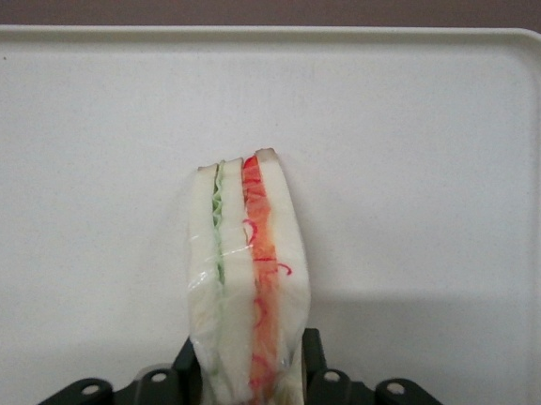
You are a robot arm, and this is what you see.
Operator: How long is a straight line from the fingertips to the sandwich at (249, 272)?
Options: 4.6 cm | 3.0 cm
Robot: 4.6 cm
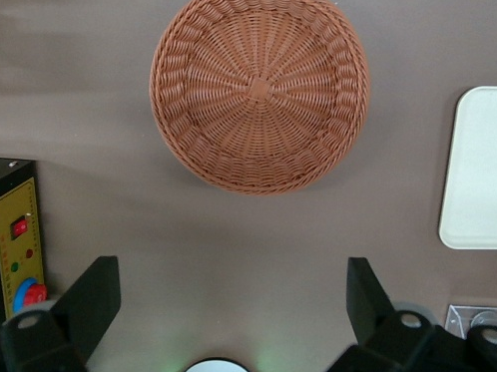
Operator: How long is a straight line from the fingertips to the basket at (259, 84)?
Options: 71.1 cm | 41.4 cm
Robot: 41.4 cm
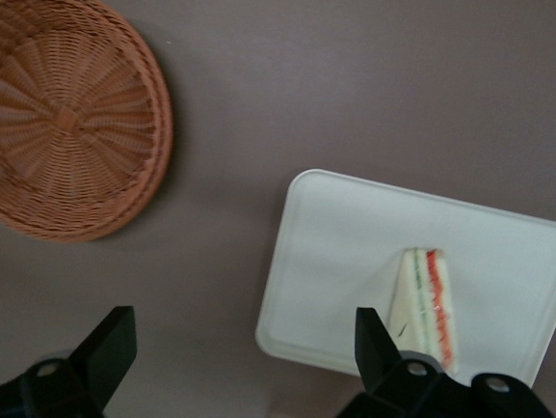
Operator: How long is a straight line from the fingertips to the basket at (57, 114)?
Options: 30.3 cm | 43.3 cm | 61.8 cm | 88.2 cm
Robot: 43.3 cm
